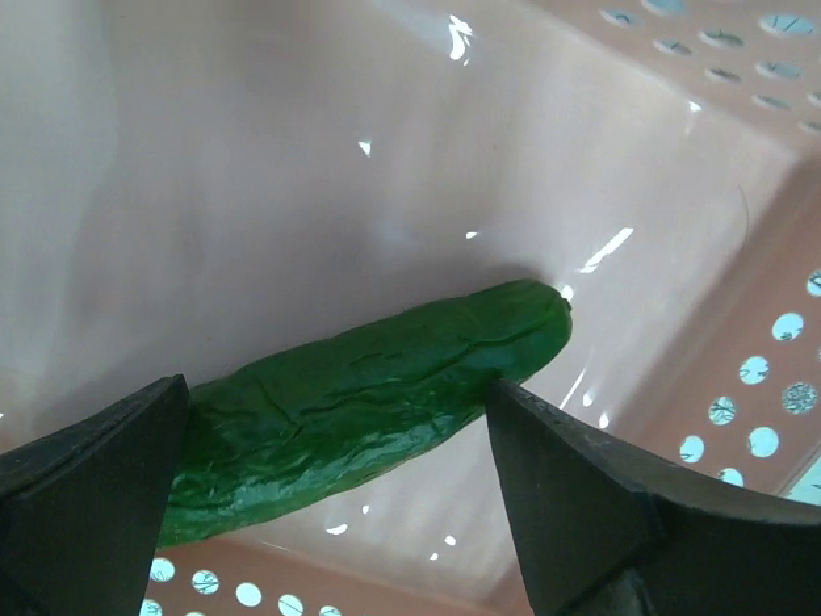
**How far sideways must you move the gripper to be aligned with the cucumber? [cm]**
About 0.1 cm to the right.

